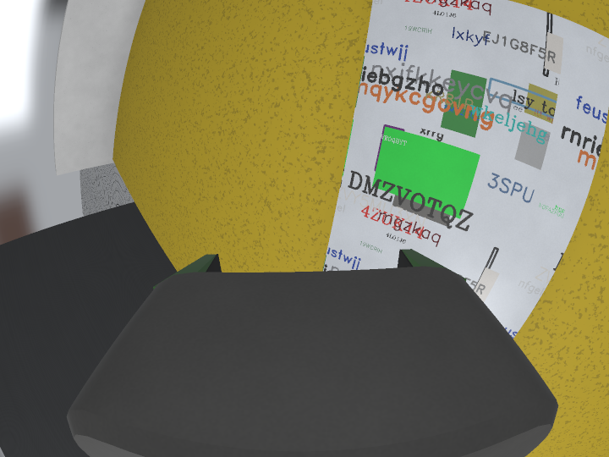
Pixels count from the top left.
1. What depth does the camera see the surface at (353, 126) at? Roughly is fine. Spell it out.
Sixteen centimetres.
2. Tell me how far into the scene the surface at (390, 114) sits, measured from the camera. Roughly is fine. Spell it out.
Fifteen centimetres.
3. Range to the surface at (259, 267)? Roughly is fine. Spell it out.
Twenty-seven centimetres.
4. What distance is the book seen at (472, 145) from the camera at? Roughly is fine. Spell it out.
Thirteen centimetres.
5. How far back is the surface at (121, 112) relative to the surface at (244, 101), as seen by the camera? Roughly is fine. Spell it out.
Eighteen centimetres.
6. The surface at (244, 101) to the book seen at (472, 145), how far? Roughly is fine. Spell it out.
Nineteen centimetres.
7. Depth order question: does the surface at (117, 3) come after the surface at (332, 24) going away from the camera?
Yes.
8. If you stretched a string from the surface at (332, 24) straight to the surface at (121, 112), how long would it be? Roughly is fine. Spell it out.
Forty-four centimetres.
